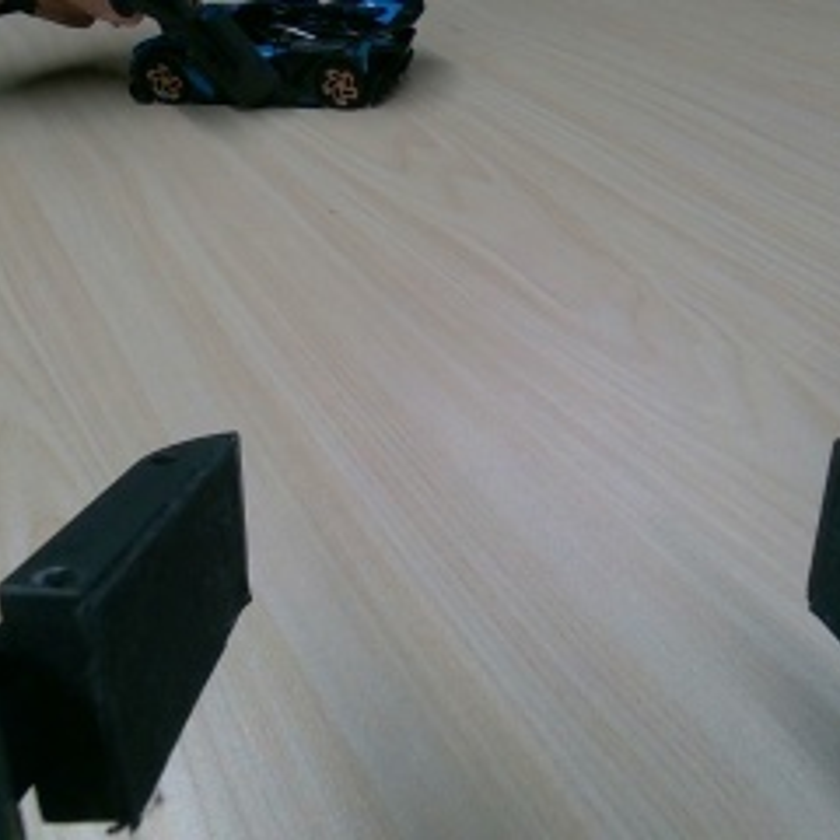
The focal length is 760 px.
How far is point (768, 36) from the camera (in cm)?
39.0
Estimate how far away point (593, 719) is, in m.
0.15
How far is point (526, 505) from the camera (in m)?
0.19
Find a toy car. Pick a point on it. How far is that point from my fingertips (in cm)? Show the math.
Where the fingertips would meet: at (514, 464), depth ≈ 11.2 cm
Toy car: at (334, 47), depth ≈ 34.1 cm
Forward = object depth - fingertip depth = 34.1 - 11.2 = 22.9 cm
Right of the fingertips ≈ -6.3 cm
Down from the fingertips ≈ -17.4 cm
Straight-line distance = sqrt(forward^2 + right^2 + down^2) = sqrt(22.9^2 + (-6.3)^2 + (-17.4)^2) = 29.4 cm
